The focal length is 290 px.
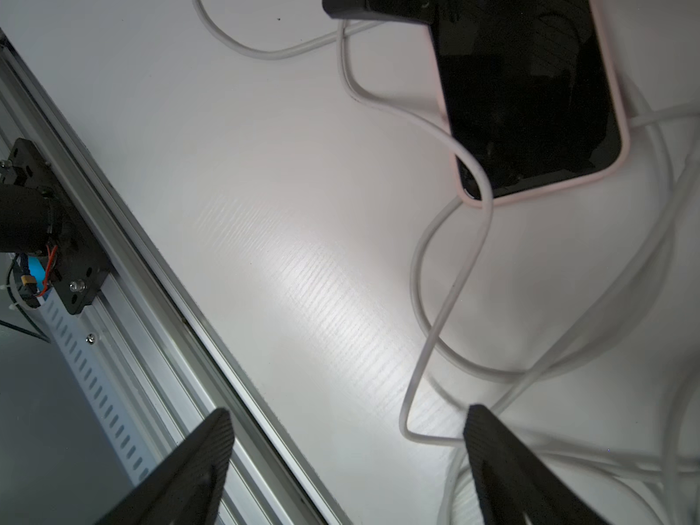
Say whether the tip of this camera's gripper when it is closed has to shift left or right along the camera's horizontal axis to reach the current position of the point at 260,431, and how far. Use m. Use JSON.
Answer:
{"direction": "left", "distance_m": 0.071}

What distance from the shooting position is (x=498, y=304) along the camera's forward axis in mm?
168

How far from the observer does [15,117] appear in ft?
1.12

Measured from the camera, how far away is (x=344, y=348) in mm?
203

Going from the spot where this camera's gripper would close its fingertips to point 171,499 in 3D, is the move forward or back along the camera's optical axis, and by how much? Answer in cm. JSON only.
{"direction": "back", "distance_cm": 3.5}

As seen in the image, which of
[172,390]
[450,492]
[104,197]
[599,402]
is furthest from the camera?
[104,197]

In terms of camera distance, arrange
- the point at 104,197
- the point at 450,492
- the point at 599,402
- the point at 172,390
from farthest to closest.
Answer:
the point at 104,197 → the point at 172,390 → the point at 450,492 → the point at 599,402

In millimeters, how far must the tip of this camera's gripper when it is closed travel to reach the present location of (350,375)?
108

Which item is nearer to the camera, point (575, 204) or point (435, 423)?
point (575, 204)

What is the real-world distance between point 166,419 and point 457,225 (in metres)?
0.29

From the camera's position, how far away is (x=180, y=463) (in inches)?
2.70

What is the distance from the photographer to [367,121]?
0.634 feet

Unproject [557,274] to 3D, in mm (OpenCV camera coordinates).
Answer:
(111, 6, 157)

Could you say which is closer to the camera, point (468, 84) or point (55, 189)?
point (468, 84)

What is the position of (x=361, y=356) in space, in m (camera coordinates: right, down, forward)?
(0.008, 0.059, 0.198)

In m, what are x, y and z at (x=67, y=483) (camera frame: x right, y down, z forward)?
(-0.302, 0.221, 0.321)

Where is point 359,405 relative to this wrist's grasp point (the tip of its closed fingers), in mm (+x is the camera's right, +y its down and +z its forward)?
(5, 40, 104)

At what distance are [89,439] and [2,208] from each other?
0.22 meters

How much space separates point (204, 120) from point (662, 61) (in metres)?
0.29

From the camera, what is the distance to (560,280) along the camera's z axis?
0.16 metres

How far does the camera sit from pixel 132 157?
27.8 centimetres

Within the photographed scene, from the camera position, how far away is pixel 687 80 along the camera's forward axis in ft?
0.45

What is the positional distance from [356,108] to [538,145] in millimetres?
111

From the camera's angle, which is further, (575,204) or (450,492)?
(450,492)

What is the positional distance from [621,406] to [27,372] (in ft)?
1.80

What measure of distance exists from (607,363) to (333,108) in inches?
8.33

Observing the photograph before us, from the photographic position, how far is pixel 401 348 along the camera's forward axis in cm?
18.8
